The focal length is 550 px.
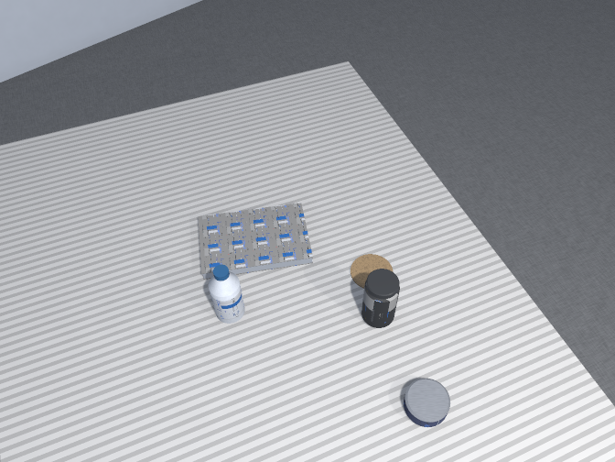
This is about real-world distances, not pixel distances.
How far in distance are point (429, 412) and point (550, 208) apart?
5.154 feet

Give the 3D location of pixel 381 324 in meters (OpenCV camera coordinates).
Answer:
(0.153, 0.195, 1.141)

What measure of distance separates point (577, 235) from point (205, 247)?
1.617 m

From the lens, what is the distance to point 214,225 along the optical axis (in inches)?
51.76

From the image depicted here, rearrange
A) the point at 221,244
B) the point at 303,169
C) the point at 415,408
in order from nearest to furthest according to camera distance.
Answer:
the point at 415,408 < the point at 221,244 < the point at 303,169

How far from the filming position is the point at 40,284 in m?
1.244

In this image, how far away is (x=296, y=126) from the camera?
1567 mm

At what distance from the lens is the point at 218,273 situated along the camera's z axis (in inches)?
42.25

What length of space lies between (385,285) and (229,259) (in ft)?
1.229

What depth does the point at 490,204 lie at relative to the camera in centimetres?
230.7

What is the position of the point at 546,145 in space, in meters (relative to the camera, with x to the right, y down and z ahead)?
(1.119, -0.400, 2.534)

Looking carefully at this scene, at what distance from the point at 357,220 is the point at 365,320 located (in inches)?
11.23

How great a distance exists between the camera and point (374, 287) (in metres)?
1.070

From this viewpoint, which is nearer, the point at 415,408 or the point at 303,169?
the point at 415,408

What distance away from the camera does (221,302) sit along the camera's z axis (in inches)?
43.71

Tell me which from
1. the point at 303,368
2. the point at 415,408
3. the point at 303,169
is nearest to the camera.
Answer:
the point at 415,408

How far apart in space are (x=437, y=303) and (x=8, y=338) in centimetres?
89.5

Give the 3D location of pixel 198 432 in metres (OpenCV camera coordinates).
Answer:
(-0.201, 0.370, 1.031)

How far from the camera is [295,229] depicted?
1302 millimetres

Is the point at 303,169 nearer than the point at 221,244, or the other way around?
the point at 221,244

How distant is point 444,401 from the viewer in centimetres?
101.8

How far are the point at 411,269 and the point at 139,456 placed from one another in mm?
668
